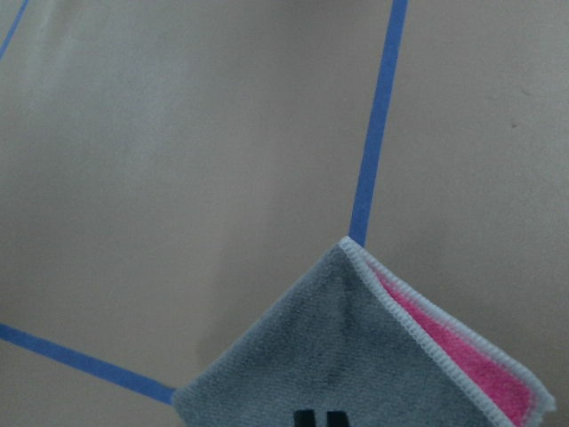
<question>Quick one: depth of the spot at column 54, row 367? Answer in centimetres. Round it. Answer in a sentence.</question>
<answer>Along the camera's viewing axis, the spot at column 54, row 367 is 27 cm out.</answer>
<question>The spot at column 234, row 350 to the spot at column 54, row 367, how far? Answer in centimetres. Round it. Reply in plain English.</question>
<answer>Straight-line distance, the spot at column 234, row 350 to the spot at column 54, row 367: 14 cm.</answer>
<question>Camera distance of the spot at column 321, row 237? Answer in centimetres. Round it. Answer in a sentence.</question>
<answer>The spot at column 321, row 237 appears at a camera distance of 24 cm.</answer>
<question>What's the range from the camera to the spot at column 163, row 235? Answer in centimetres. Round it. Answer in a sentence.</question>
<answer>From where the picture was taken, the spot at column 163, row 235 is about 28 cm away.</answer>
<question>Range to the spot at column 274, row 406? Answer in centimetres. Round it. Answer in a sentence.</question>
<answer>In this image, the depth of the spot at column 274, row 406 is roughly 21 cm.</answer>
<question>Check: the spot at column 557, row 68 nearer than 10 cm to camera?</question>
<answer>no</answer>
